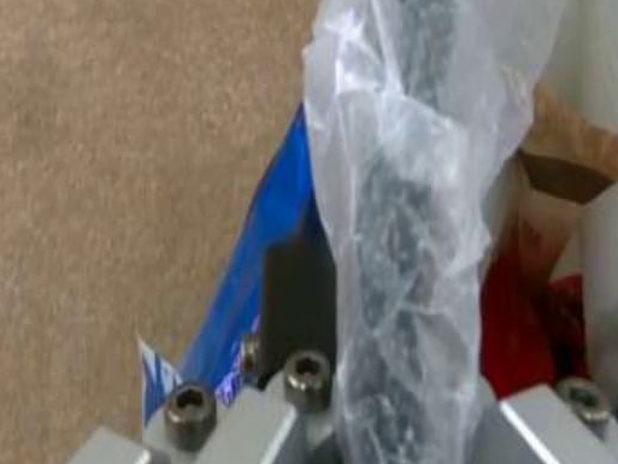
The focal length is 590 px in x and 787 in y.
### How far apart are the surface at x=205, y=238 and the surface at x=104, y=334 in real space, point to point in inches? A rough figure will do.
4

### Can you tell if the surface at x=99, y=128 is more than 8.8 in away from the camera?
Yes

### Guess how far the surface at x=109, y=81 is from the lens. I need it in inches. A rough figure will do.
19

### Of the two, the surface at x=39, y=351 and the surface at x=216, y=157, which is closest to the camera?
surface at x=39, y=351

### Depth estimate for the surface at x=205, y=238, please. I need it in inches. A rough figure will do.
18

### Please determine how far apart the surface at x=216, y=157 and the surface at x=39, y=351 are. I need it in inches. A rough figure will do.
7

